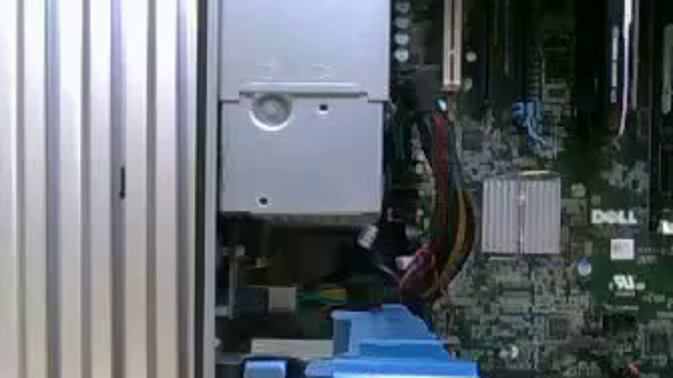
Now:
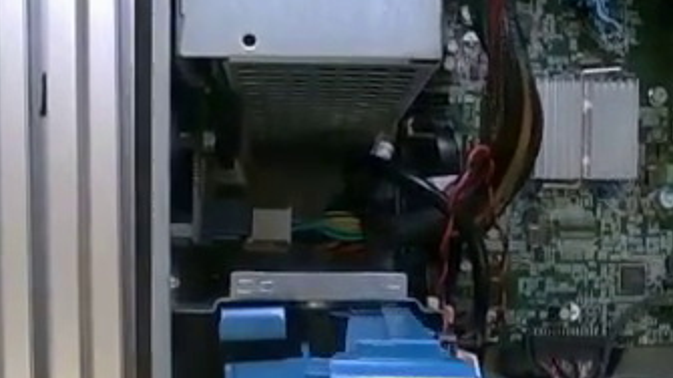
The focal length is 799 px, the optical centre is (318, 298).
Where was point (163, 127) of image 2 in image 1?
[212, 255]
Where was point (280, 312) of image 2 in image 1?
[282, 365]
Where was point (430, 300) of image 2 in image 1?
hidden
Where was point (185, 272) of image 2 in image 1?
[224, 337]
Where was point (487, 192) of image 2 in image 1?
[433, 274]
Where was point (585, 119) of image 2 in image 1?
[520, 209]
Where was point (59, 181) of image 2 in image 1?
[132, 250]
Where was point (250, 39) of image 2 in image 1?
[263, 200]
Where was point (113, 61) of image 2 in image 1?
[173, 162]
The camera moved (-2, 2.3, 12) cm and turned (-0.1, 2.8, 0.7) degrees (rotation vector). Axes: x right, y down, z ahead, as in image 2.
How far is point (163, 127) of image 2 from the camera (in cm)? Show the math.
Match in image 1: (212, 255)
Lens distortion: small
Without the rotation = (212, 255) rotated by (0.1, -2.8, -0.7) degrees = (171, 255)
Parallax in y = 255 − 127 = 128 px
Pixels from centre = 255 − 298 = -43 px
Depth = (focal length × move down − pixels from centre × move ahead) / parallax = (799 × 2.3 − (-43) × 12) / 128 = (1837.7 − (-516)) / 128 = 2353.7 / 128 = 18.4 cm
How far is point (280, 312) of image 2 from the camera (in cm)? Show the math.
Match in image 1: (282, 365)
Lens distortion: small
Without the rotation = (282, 365) rotated by (0.1, -2.8, -0.7) degrees = (244, 364)
Parallax in y = 364 − 312 = 52 px
Pixels from centre = 364 − 298 = 66 px
Depth = (focal length × move down − pixels from centre × move ahead) / parallax = (799 × 2.3 − 66 × 12) / 52 = (1837.7 − 792) / 52 = 1045.7 / 52 = 20.1 cm
